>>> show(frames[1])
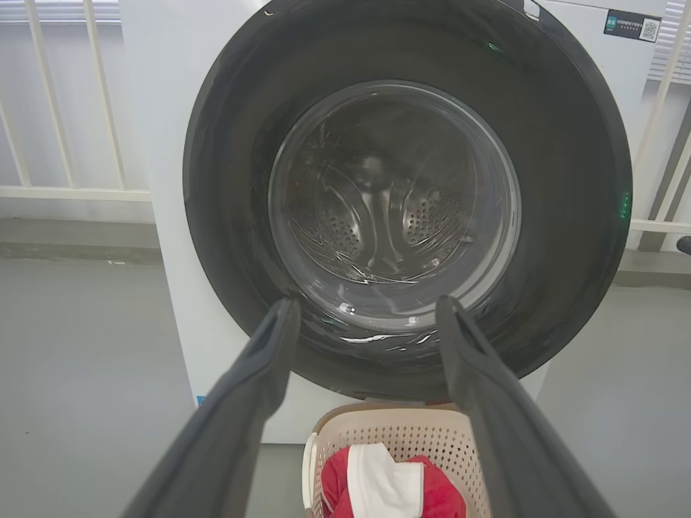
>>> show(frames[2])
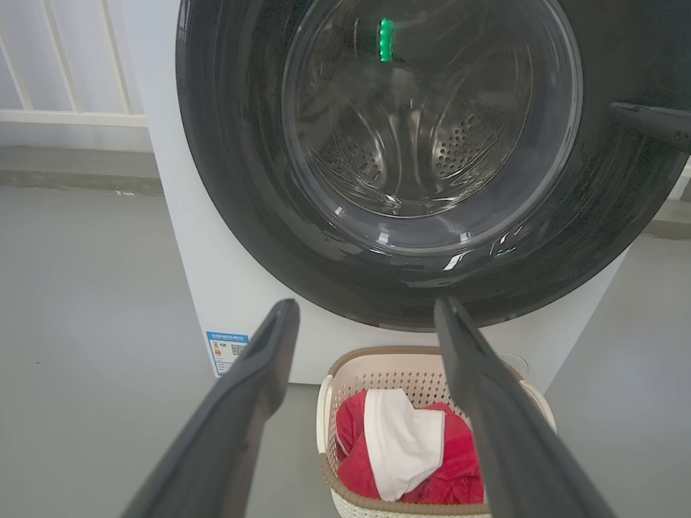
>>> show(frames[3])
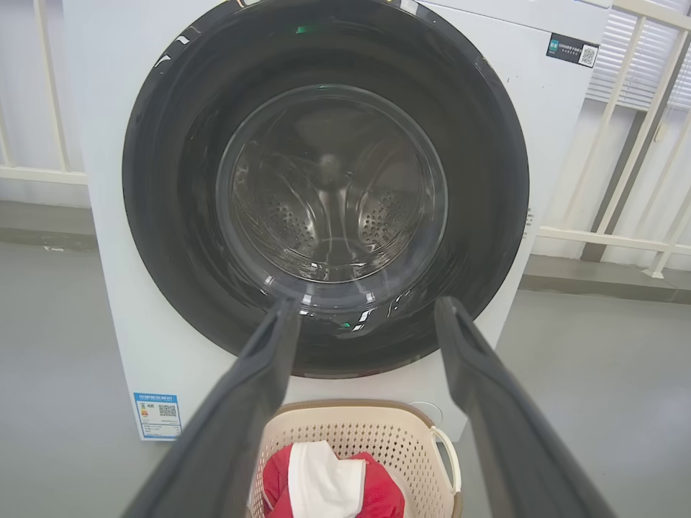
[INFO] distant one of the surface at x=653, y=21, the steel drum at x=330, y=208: the surface at x=653, y=21
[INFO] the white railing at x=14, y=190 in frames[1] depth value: 4.9ft
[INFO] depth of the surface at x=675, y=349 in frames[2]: 2.5ft
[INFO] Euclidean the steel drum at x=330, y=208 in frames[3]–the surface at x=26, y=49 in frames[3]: 4.6ft
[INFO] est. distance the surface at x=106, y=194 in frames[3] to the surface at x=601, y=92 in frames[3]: 5.7ft
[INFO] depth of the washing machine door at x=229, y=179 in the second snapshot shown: 1.3ft
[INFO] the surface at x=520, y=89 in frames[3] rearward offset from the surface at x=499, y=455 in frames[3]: 1.2ft
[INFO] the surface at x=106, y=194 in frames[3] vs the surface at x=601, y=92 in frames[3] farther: the surface at x=601, y=92 in frames[3]
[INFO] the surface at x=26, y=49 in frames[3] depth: 4.0ft
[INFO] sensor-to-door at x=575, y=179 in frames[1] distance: 1.3ft
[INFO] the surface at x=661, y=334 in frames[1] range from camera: 3.5ft
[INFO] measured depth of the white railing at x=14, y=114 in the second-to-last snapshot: 4.7ft
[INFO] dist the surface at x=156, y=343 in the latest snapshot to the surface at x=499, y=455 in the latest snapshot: 1.9ft
